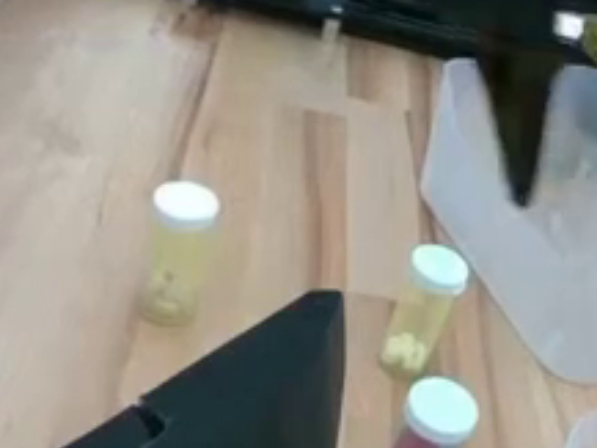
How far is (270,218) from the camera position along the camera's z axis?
49.1cm

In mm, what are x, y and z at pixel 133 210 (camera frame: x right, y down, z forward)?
(-79, -8, 470)

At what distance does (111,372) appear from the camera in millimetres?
384

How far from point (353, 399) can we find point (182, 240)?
101 mm

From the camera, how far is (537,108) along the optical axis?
0.318m

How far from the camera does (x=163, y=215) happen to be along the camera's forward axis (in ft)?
1.235

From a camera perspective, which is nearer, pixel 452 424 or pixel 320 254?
pixel 452 424

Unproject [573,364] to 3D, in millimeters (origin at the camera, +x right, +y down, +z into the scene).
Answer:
(136, 70, 429)

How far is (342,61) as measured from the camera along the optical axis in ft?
2.161

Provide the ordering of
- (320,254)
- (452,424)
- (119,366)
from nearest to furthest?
1. (452,424)
2. (119,366)
3. (320,254)

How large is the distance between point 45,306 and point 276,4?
13.60 inches

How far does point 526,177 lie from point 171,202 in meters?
0.145

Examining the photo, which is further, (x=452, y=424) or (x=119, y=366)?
(x=119, y=366)

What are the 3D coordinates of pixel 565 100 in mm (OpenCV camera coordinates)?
(173, -80, 555)

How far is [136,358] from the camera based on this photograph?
1.287 feet

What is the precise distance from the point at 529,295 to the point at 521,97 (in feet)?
0.518

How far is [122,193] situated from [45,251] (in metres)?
0.060

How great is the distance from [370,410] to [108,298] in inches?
4.93

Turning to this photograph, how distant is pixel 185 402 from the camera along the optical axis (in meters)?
0.078

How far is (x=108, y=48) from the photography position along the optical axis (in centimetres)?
59.6

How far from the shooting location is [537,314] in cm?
43.9

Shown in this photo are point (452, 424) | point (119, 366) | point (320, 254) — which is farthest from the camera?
point (320, 254)
